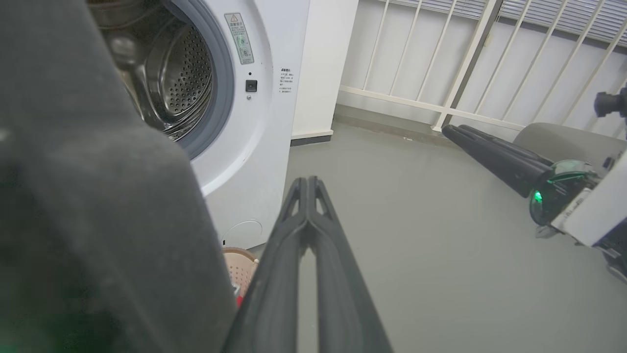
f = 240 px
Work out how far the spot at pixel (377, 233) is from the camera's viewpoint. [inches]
33.5
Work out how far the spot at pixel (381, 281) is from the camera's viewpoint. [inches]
27.2
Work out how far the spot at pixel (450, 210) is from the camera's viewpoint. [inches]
40.7
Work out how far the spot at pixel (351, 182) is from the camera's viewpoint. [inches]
42.6
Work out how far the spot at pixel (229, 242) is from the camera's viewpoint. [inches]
25.0
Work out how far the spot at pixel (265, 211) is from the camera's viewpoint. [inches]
25.2
